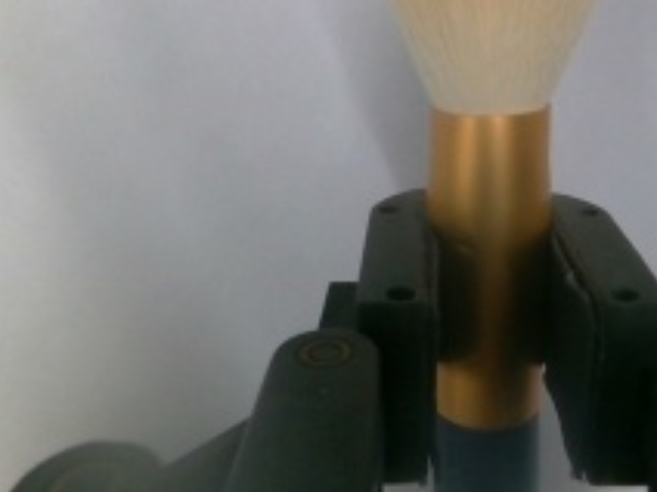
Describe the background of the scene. A plain, pale grey surface
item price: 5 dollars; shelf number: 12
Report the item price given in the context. The item price is 5 dollars.
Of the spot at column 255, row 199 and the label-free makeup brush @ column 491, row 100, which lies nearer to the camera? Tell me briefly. Pretty sure it's the label-free makeup brush @ column 491, row 100.
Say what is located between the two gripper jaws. A makeup brush
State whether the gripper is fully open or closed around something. Closed around something
